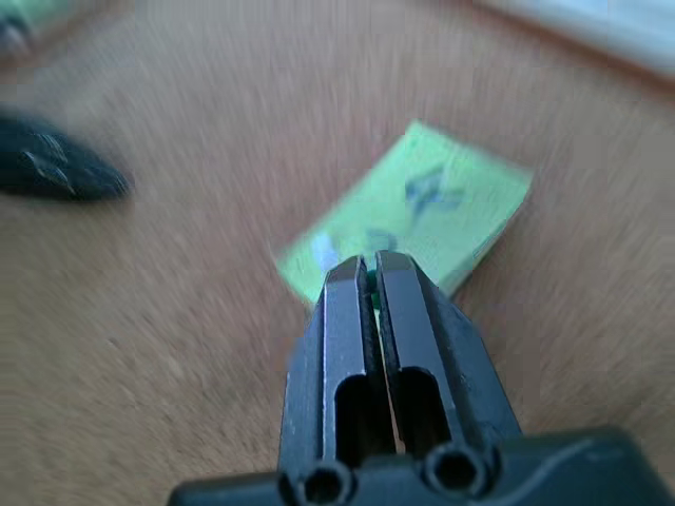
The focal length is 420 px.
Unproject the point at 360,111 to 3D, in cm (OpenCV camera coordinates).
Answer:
(1.3, -6.6, 19.2)

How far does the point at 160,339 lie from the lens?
0.148 meters

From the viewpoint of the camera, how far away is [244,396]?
13.7 cm

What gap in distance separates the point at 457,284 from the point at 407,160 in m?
0.057

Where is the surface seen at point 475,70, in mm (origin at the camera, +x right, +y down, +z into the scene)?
(68, -87, 194)

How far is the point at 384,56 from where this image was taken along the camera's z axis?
207mm

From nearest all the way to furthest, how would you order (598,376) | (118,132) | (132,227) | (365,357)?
(365,357)
(598,376)
(132,227)
(118,132)

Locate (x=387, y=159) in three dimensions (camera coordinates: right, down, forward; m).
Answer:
(0.023, -0.039, 0.173)

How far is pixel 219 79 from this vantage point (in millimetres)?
211

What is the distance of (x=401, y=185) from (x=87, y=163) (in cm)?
13.3

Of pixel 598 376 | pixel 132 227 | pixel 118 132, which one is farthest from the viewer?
pixel 118 132

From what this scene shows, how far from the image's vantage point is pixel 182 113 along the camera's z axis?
0.663 feet

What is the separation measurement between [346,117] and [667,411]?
16.1cm

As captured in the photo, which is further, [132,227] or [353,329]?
[132,227]

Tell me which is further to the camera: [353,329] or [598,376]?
[598,376]

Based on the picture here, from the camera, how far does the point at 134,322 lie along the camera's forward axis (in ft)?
0.501

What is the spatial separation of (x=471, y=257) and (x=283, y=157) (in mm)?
95

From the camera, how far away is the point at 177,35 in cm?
23.3

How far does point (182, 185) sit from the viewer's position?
181 mm

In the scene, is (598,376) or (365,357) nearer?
(365,357)

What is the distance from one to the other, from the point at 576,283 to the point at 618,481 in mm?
121

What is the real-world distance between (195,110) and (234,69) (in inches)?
1.27

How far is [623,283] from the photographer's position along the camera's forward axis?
0.144 m
